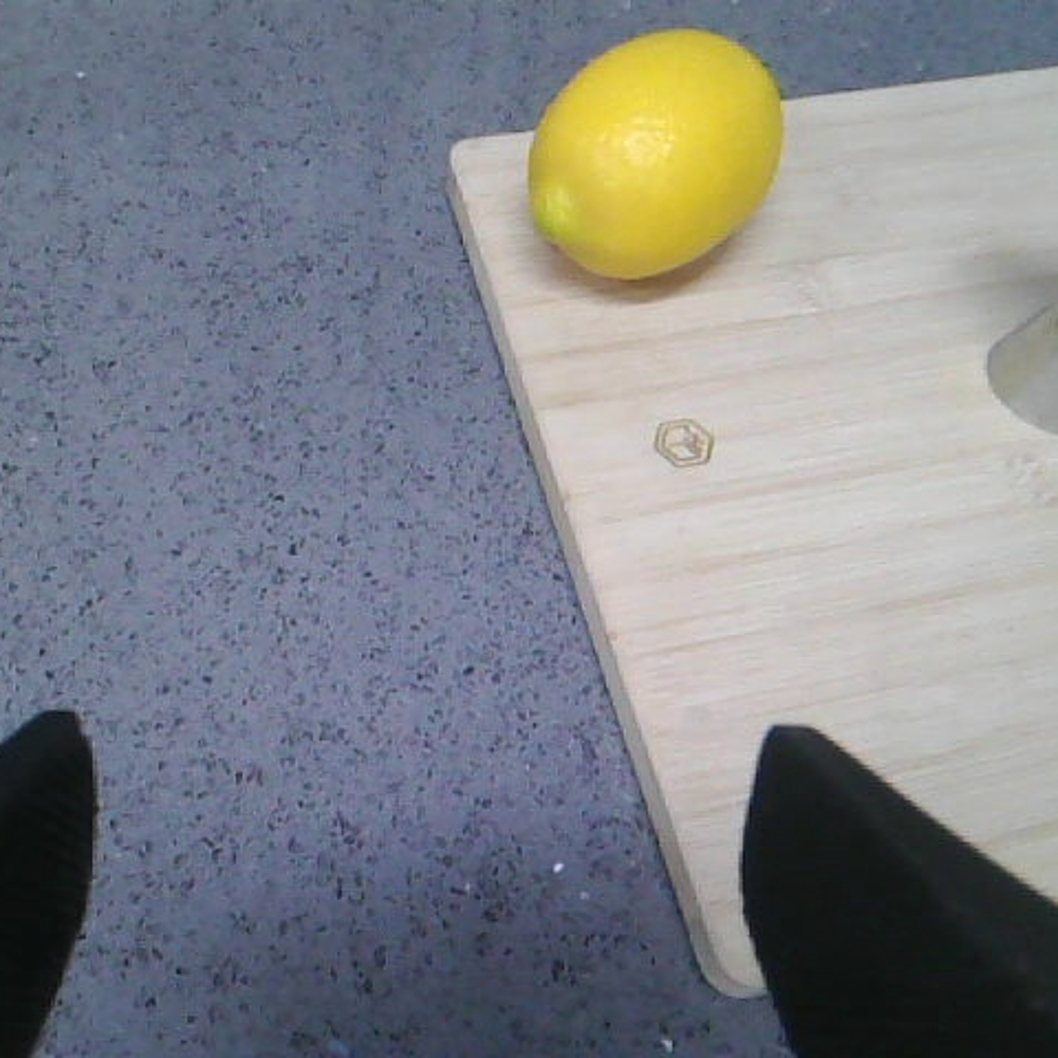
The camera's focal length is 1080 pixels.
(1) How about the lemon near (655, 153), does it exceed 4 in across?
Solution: no
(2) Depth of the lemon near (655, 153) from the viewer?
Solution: 29.9 cm
